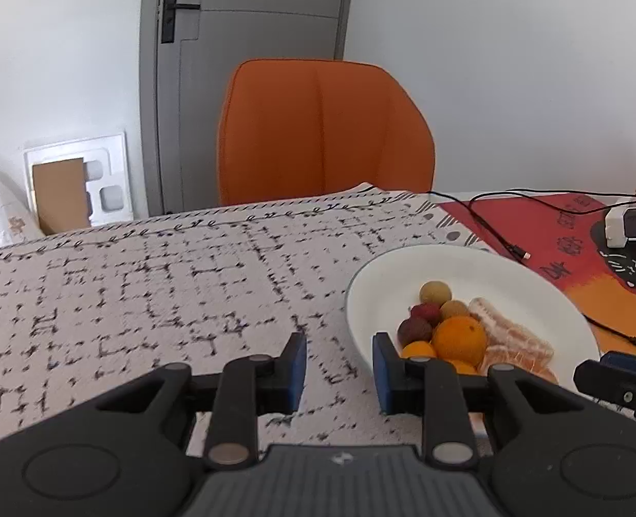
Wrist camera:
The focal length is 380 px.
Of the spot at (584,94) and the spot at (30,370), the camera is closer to the spot at (30,370).
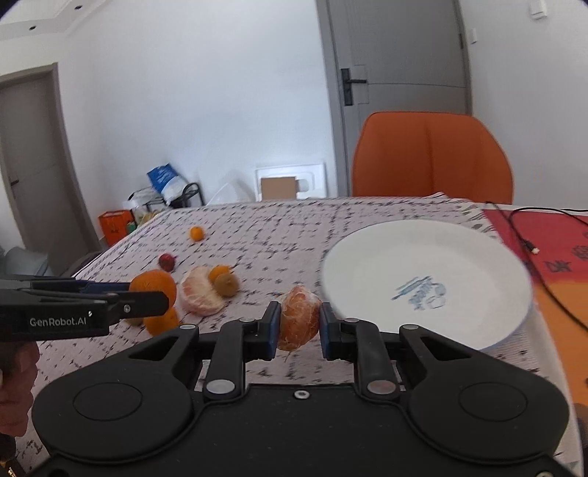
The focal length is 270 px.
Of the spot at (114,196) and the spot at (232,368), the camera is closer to the spot at (232,368).
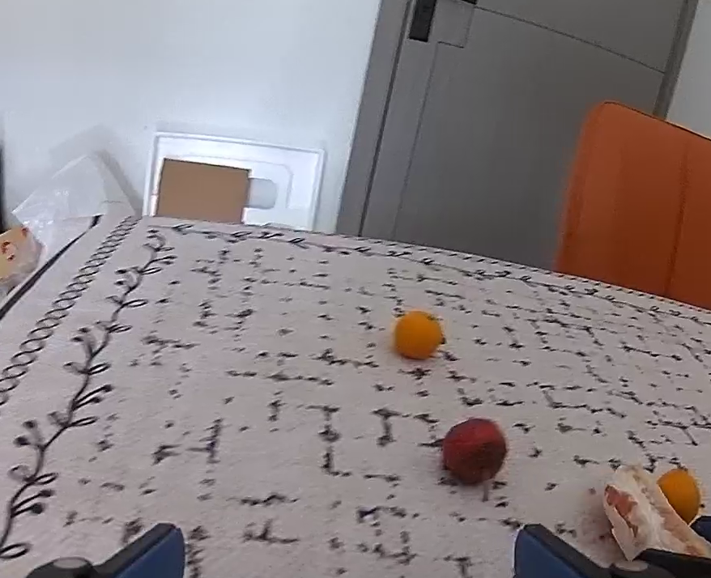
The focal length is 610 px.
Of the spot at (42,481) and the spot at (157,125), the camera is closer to the spot at (42,481).
